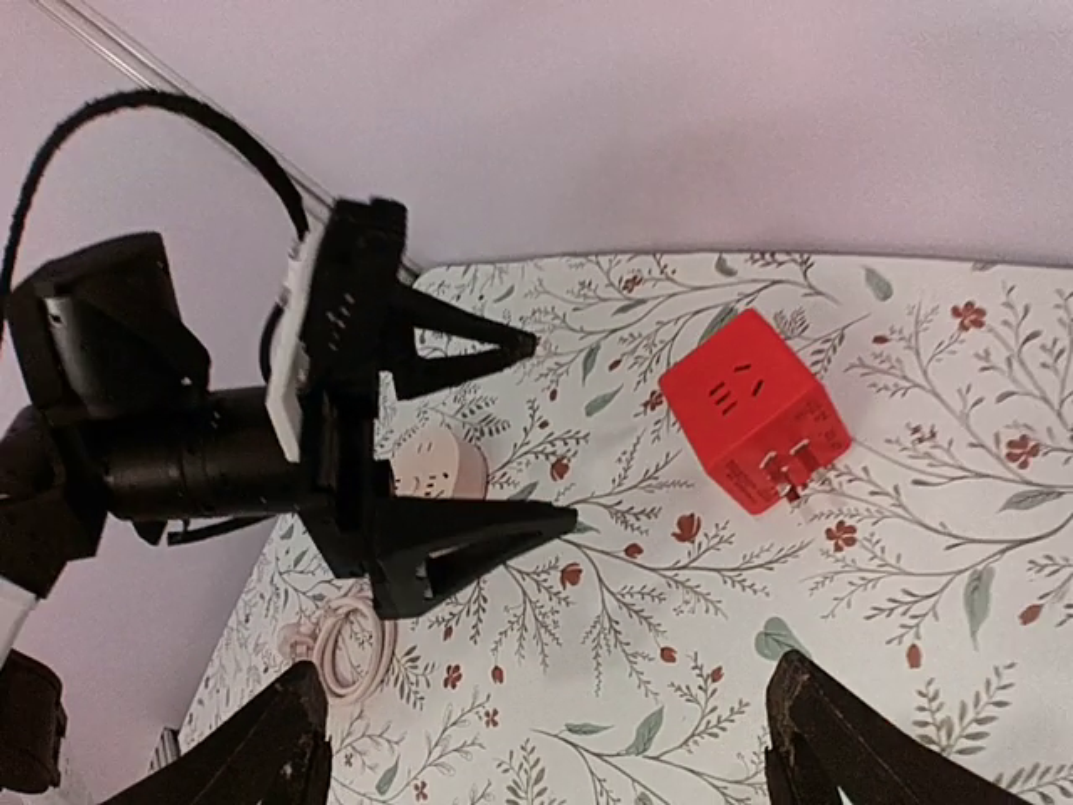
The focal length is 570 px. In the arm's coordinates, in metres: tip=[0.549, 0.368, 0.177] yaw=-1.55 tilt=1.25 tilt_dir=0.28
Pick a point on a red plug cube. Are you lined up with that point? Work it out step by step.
Red plug cube: pixel (758, 418)
Going straight down, the gripper lands at: (799, 733)
Offset right in the picture ≈ 0.028 m, after correcting for the viewing angle (in raw pixels, the point is left of the landing spot)
Offset up in the picture ≈ 0.113 m
Picture right, in the arm's axes = (cos(yaw), sin(yaw)) = (cos(-1.55), sin(-1.55)) = (0.021, -1.000)
Picture up, in the arm's axes = (-sin(yaw), cos(yaw)) = (1.000, 0.021)
Move = offset right * picture right + offset up * picture up = 0.028 * (0.021, -1.000) + 0.113 * (1.000, 0.021) = (0.114, -0.026) m
Goal = tip + move = (0.549, 0.368) + (0.114, -0.026) = (0.663, 0.342) m
Distance to move = sqrt(0.114^2 + (-0.026)^2) = 0.117 m
Lined up (within 0.02 m)? 0.117 >= 0.02, so no
